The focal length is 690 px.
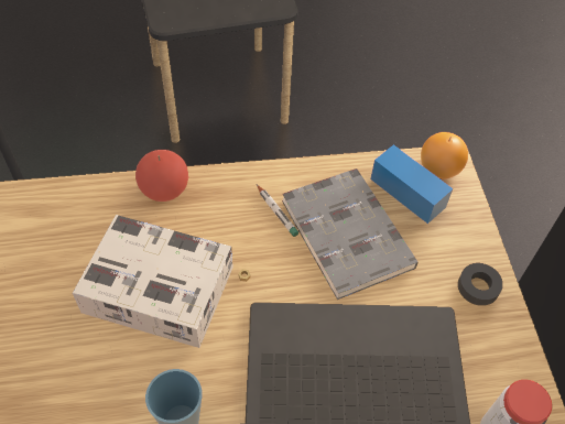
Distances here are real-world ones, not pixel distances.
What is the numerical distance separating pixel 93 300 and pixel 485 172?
167.5cm

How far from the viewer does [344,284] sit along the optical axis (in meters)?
1.022

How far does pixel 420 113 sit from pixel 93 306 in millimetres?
1741

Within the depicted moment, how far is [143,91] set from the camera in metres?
2.483

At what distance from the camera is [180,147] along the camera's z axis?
7.670ft

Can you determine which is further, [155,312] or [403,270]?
[403,270]

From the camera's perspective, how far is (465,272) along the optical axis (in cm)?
104.1

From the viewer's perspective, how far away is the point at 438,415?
91.5cm

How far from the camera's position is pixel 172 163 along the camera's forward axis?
1079 millimetres

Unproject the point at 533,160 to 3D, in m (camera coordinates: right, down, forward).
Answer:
(0.859, -0.177, 2.355)

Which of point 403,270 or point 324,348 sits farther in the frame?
point 403,270

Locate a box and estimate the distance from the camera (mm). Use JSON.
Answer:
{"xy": [154, 280], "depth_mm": 970}

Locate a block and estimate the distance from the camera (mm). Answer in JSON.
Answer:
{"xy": [411, 184], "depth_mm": 1098}

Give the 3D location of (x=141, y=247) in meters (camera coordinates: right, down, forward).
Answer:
(-0.202, 0.051, 1.002)

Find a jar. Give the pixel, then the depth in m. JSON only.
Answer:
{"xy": [518, 412], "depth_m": 0.811}

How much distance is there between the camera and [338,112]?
2455 mm

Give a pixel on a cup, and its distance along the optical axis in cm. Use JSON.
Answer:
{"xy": [175, 402], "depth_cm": 91.5}

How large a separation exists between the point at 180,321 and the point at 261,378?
0.135 meters

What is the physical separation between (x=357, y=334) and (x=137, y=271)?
12.74 inches

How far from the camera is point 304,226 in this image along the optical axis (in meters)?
1.081
